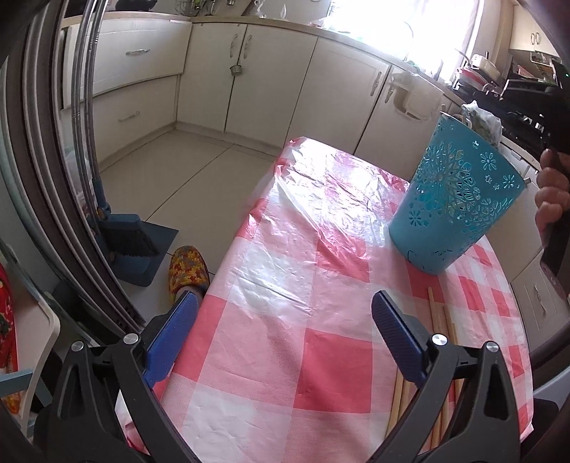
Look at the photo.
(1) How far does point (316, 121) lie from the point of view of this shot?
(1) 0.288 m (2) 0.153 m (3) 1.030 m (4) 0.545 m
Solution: (3) 1.030 m
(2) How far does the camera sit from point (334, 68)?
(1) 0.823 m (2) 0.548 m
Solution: (1) 0.823 m
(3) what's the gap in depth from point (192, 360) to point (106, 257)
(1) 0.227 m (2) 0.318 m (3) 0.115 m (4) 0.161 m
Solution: (2) 0.318 m
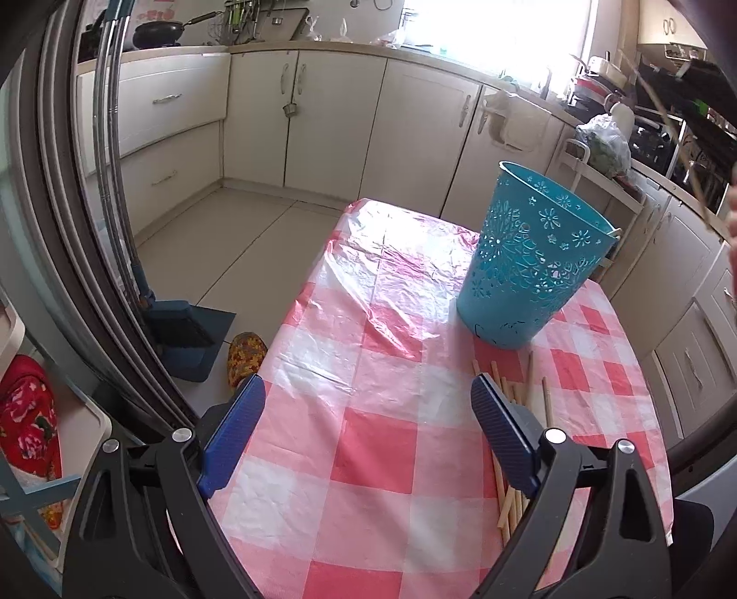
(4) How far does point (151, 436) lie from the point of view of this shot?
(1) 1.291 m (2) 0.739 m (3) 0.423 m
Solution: (3) 0.423 m
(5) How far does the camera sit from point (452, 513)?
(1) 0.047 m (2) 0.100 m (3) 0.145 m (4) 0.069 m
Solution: (3) 0.145 m
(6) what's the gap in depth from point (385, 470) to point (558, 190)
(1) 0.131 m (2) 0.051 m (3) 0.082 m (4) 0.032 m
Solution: (3) 0.082 m
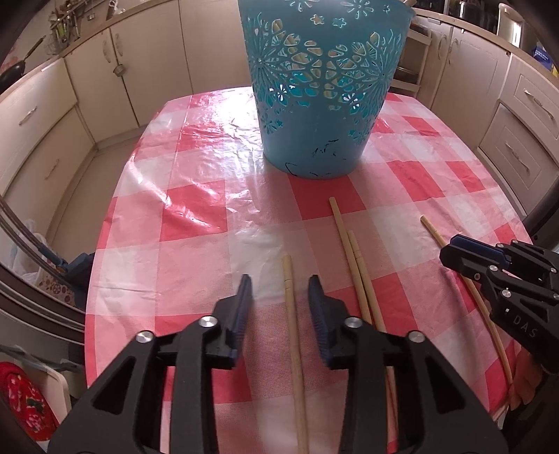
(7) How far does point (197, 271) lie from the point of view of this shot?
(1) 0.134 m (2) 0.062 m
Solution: (1) 0.134 m
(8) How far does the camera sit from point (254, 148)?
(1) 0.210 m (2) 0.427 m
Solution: (1) 0.210 m
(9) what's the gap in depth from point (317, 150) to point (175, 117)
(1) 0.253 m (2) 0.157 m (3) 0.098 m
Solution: (3) 0.098 m
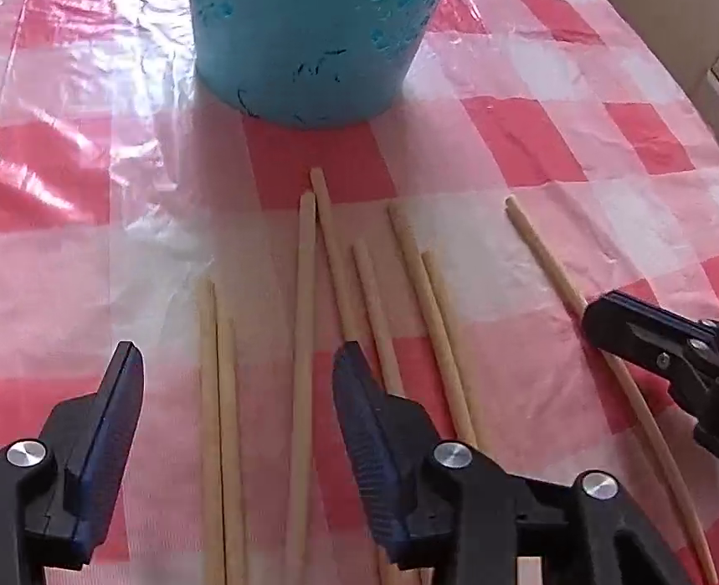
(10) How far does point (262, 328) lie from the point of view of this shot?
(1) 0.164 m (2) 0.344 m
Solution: (1) 0.164 m
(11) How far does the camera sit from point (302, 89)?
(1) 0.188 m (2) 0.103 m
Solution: (1) 0.188 m
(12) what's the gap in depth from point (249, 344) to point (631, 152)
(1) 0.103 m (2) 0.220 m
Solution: (1) 0.103 m
